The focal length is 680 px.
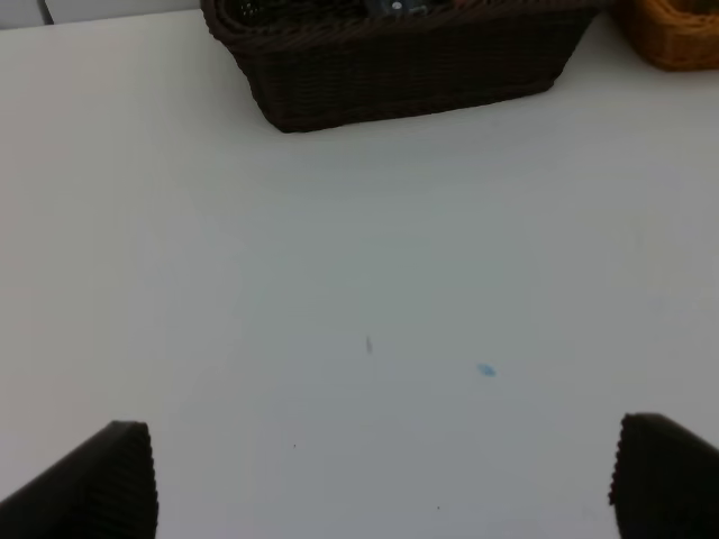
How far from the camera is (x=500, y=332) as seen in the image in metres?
0.38

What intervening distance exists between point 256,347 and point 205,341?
0.095ft

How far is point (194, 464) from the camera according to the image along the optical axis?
330mm

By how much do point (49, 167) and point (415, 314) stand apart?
0.27 meters

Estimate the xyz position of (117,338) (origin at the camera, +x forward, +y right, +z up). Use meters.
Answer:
(0.377, -0.132, -0.041)

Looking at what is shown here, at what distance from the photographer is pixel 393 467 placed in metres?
0.33

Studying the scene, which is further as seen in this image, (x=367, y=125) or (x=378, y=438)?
(x=367, y=125)

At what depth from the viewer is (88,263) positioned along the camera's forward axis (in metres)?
0.41

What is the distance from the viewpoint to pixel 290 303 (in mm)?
393

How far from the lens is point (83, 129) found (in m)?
0.49

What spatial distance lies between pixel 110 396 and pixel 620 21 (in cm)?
47.3

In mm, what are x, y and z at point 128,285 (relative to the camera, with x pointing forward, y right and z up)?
(401, -134, -12)

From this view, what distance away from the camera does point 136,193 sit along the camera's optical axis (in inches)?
17.73

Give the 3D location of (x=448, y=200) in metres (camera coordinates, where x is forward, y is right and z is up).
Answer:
(0.446, 0.059, 0.042)

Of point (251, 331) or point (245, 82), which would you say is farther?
point (245, 82)

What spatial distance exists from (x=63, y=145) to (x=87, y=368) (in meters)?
0.19

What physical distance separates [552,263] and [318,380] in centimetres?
15.9

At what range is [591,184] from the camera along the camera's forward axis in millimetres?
454

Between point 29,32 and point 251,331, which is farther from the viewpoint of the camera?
point 29,32

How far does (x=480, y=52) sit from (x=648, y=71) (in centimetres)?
16.3

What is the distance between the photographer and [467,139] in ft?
1.59
